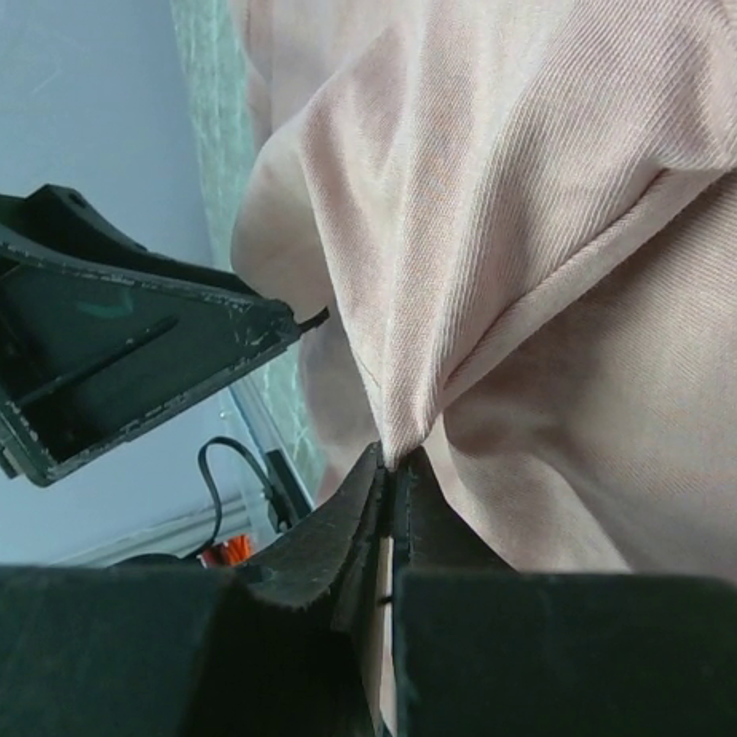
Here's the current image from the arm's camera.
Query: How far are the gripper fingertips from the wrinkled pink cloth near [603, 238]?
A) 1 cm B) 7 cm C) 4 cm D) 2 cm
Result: B
